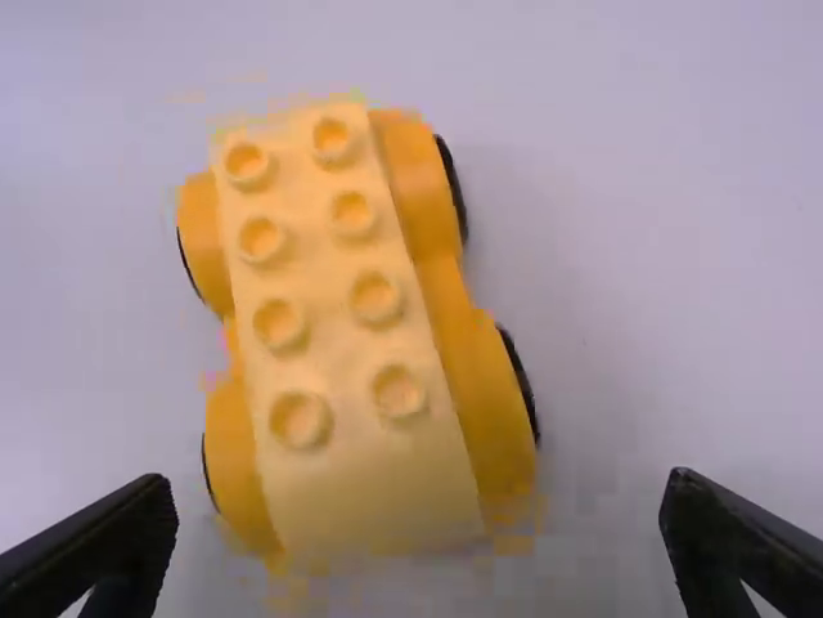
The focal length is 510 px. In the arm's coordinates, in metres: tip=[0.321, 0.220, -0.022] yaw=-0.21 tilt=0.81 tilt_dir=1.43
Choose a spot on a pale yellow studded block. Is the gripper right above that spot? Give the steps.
Pale yellow studded block: at (323, 310)
Where the gripper would land: (416, 500)
Error right in the image: about -0.013 m
Error up in the image: about 0.029 m
Image right, in the arm's axes = (cos(yaw), sin(yaw)) = (cos(-0.21), sin(-0.21)) = (0.978, -0.208)
Image up, in the arm's axes = (-sin(yaw), cos(yaw)) = (0.208, 0.978)
Move = error right * image right + error up * image up = -0.013 * (0.978, -0.208) + 0.029 * (0.208, 0.978) = (-0.007, 0.031) m
New position = tip + move = (0.321, 0.220) + (-0.007, 0.031) = (0.314, 0.251) m
Distance to move = sqrt((-0.007)^2 + 0.031^2) = 0.032 m
Lined up (within 0.02 m)? 0.032 >= 0.02, so no
